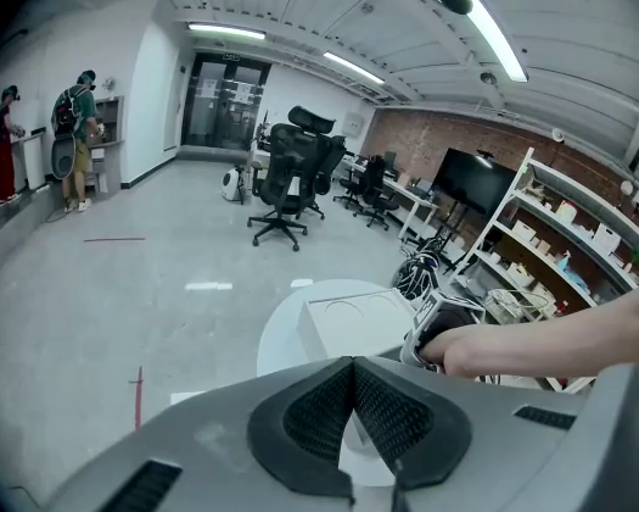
Give an estimate of the distance between point <209, 356> and point <457, 196>. (in feet) No need to be exact.
Answer:
10
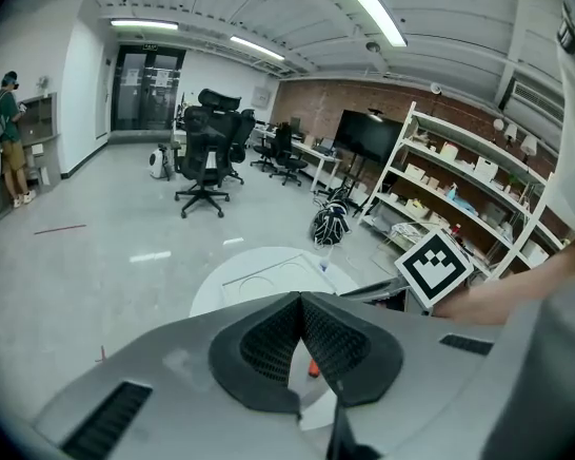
Give an estimate of the distance between point <175, 120> and point <249, 161>. (in feet) No need to be exact.
Answer:
6
